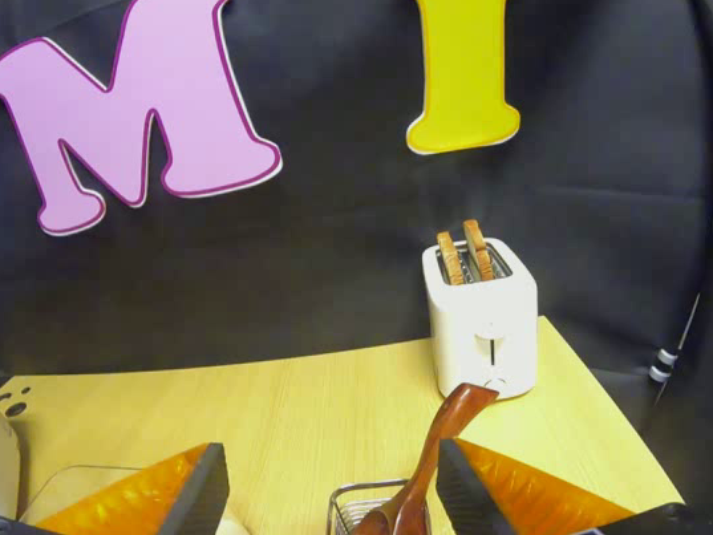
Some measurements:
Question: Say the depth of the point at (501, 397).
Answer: Roughly 48.1 centimeters.

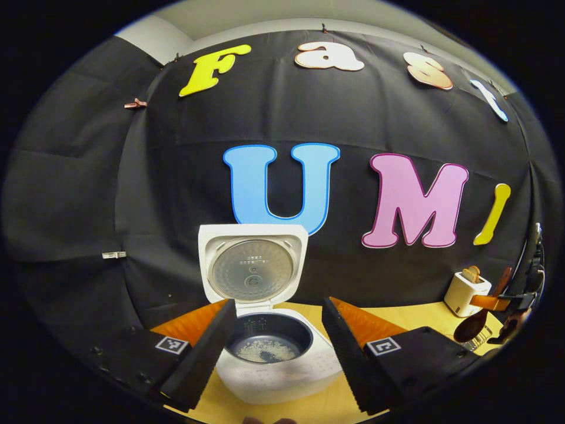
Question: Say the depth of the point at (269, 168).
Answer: Roughly 52.7 centimeters.

